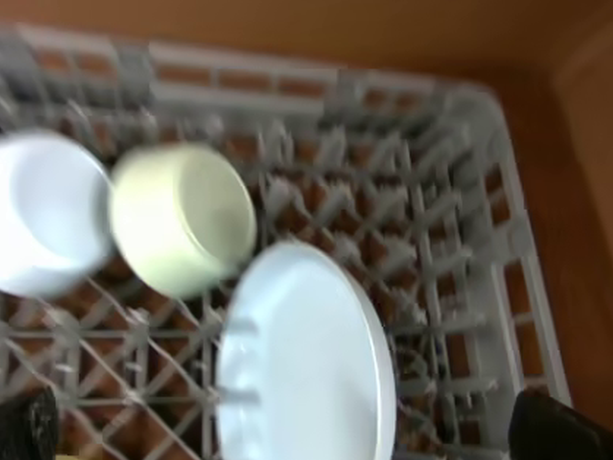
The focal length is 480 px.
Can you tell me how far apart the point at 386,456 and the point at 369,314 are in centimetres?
7.0

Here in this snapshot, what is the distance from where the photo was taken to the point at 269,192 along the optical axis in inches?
16.61

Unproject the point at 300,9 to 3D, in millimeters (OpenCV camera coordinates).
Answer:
(-7, -230, 499)

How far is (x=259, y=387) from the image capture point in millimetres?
367

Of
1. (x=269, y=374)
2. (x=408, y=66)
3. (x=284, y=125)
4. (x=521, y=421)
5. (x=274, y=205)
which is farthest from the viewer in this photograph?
(x=408, y=66)

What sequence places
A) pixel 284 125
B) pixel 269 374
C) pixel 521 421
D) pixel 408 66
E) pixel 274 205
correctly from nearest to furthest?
pixel 521 421 → pixel 269 374 → pixel 274 205 → pixel 284 125 → pixel 408 66

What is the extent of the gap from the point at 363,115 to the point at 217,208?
20.5cm

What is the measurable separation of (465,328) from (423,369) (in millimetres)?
59

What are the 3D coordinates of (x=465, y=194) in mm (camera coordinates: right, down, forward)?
(165, -37, 500)

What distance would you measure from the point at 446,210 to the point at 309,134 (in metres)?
0.163

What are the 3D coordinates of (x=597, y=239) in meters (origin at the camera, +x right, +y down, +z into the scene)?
(0.348, 0.011, 0.581)

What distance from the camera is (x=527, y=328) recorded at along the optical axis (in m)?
0.416

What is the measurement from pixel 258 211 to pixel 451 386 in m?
0.241

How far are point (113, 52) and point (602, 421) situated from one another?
0.582 metres

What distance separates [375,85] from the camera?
44.5 centimetres

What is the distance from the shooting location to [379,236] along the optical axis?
475 mm

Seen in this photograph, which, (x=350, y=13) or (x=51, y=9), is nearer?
(x=51, y=9)

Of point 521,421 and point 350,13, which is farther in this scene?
point 350,13

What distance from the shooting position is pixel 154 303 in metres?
0.402

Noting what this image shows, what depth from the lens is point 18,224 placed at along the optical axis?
29.0 centimetres

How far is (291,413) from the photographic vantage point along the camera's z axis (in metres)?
0.334

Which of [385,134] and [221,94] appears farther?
[385,134]

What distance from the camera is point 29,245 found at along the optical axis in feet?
0.966
